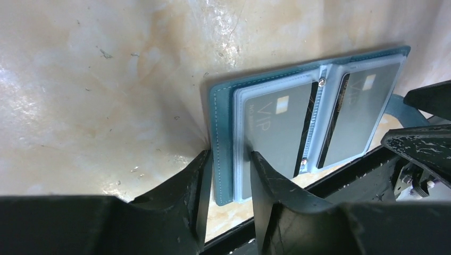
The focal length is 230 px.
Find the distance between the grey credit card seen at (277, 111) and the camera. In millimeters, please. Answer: 143
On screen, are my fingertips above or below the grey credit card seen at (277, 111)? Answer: below
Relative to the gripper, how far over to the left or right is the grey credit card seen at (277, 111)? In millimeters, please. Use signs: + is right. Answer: +30
